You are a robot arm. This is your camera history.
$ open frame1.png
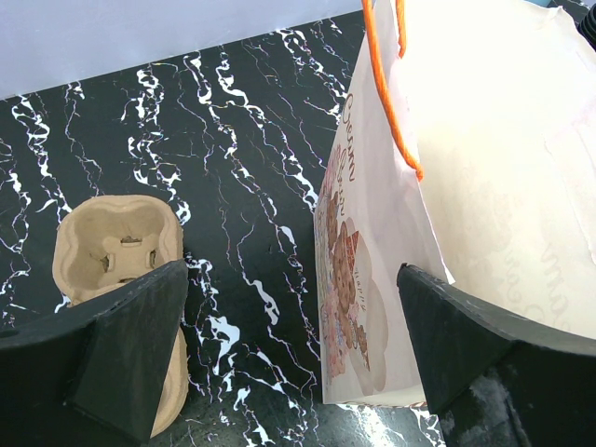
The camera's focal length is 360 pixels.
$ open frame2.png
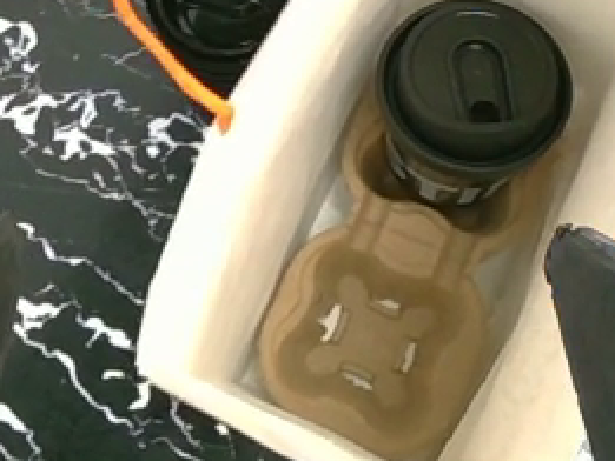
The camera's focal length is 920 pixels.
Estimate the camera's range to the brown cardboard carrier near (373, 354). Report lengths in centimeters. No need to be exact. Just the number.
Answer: 51
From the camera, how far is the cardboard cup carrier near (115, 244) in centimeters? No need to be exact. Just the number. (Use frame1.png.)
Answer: 37
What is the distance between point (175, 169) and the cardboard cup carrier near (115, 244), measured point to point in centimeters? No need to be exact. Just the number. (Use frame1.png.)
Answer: 13
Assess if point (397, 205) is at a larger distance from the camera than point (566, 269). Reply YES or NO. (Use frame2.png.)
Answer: YES.
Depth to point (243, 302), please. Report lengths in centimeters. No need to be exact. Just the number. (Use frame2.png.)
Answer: 39
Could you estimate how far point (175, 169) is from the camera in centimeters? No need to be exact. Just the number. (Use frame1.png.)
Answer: 45
